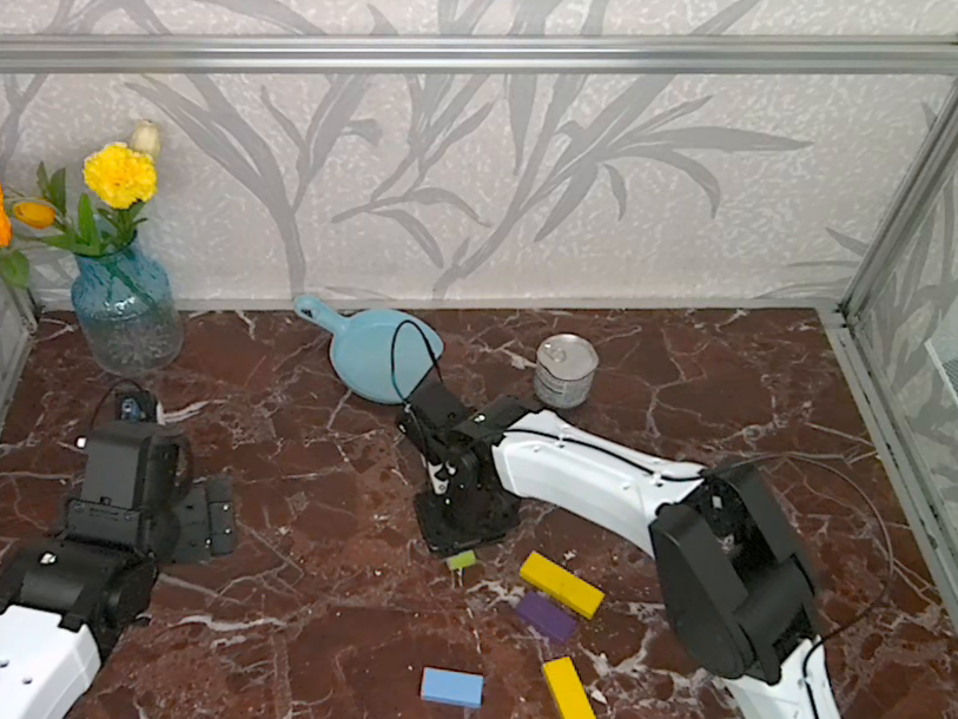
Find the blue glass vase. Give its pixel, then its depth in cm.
(127, 309), 107.4 cm
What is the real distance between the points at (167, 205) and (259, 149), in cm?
15.9
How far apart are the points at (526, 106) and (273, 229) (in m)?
0.372
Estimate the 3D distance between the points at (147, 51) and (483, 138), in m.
0.403
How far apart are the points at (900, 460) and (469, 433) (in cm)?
68.7
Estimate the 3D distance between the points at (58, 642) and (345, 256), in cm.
79.3
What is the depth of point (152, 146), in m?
1.014
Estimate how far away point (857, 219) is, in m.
1.174
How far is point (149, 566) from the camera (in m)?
0.589
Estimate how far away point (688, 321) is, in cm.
122.6
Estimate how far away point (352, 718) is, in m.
0.869
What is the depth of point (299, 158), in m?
1.093
